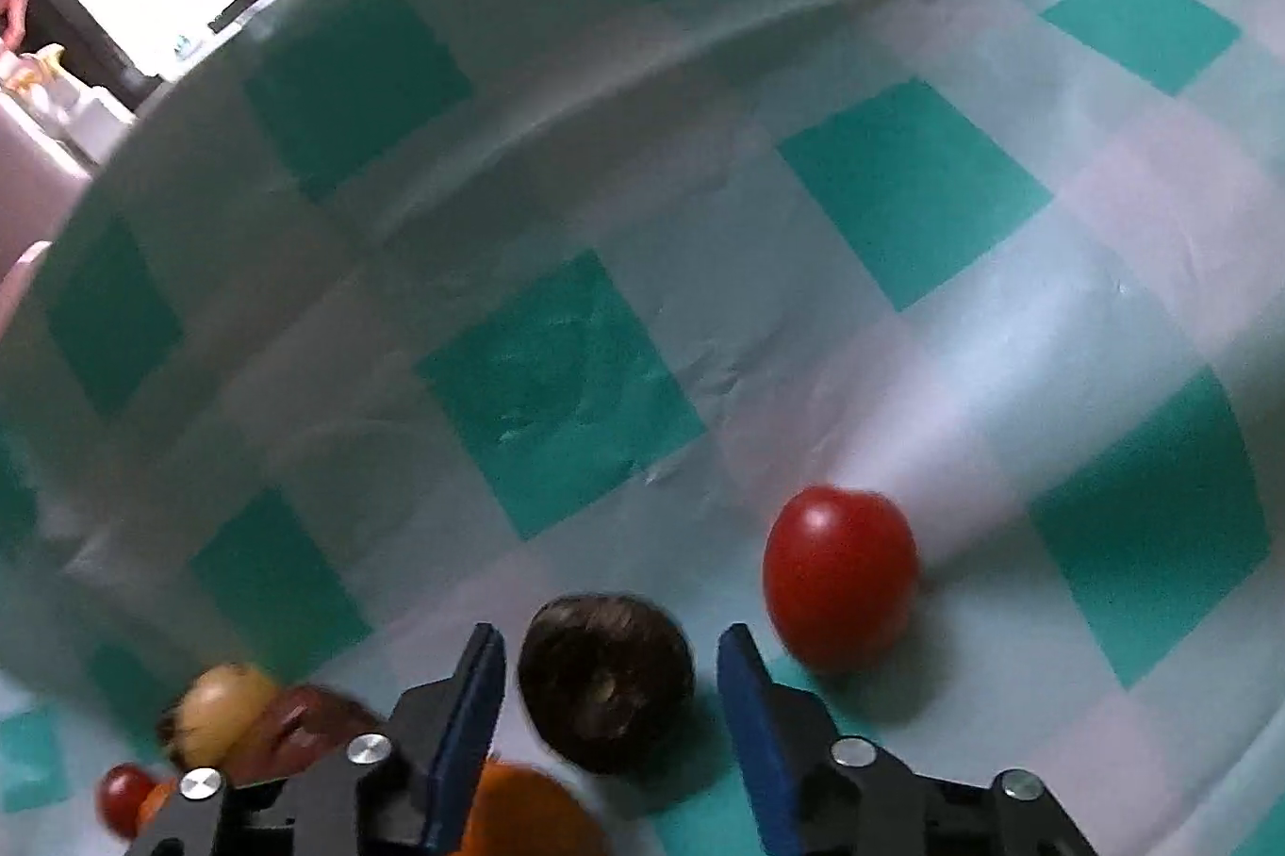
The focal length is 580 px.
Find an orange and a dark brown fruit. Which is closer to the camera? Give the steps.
Orange: pixel (504, 853), depth: about 9.5 cm
Dark brown fruit: pixel (604, 695), depth: about 11.7 cm
Depths: 9.5 < 11.7
Closer: orange
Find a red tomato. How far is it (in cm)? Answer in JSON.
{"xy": [839, 575], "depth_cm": 10.3}
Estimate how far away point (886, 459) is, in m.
0.123
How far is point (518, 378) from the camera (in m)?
0.142
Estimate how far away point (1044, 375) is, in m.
0.098
